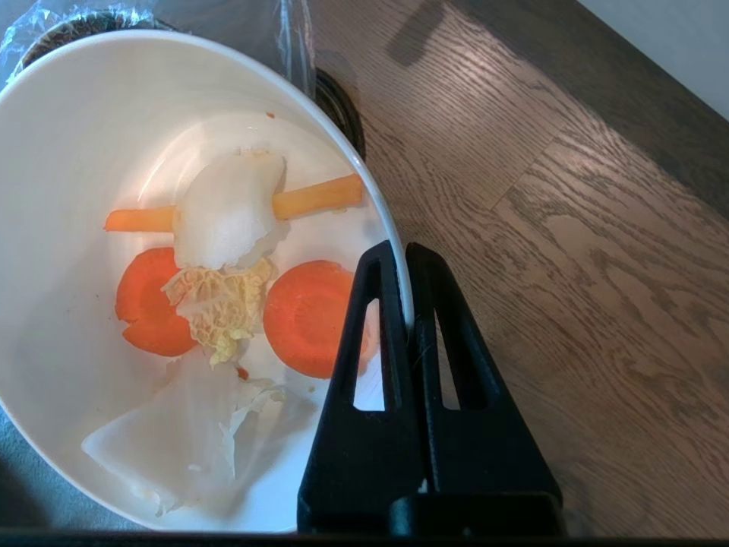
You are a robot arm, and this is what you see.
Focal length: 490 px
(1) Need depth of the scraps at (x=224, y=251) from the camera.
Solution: ~5.3 inches
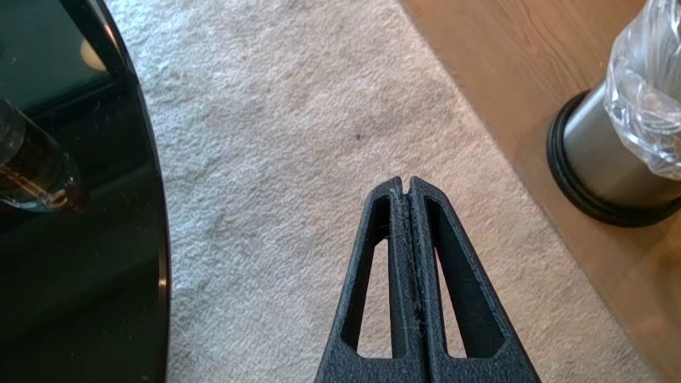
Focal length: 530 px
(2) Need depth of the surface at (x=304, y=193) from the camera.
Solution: ~30.9 inches
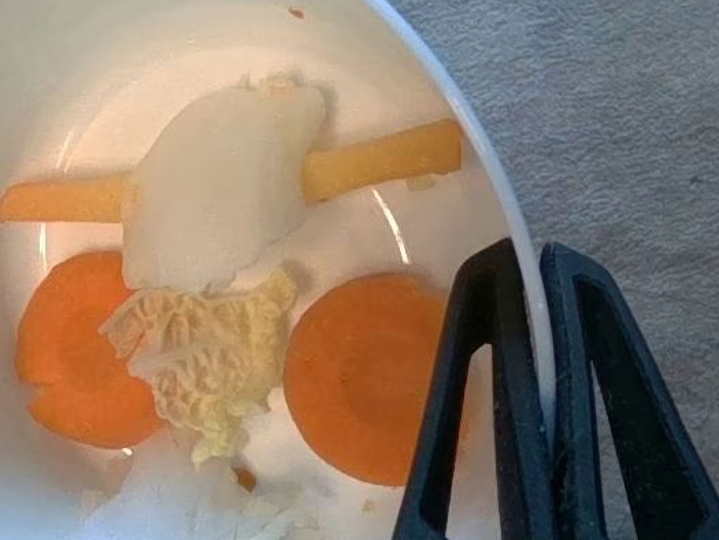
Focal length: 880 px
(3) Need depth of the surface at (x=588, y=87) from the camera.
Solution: ~28.1 inches
